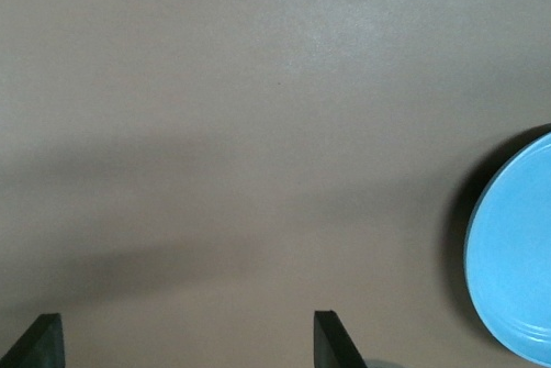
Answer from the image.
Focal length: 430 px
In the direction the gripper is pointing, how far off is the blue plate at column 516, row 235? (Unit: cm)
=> ~16.2 cm.
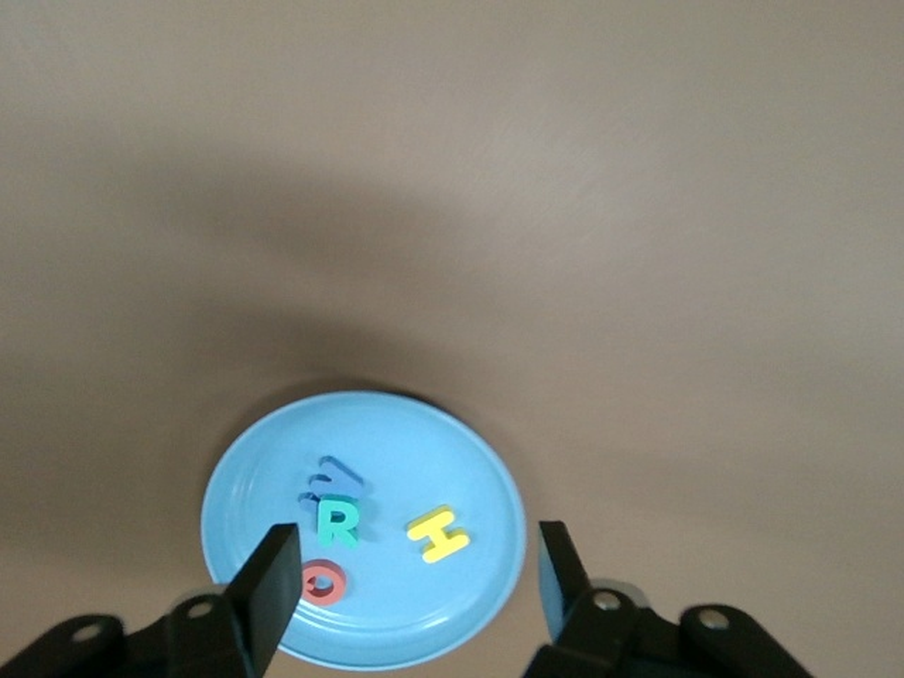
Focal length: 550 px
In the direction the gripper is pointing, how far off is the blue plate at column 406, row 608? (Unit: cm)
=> ~19.2 cm.
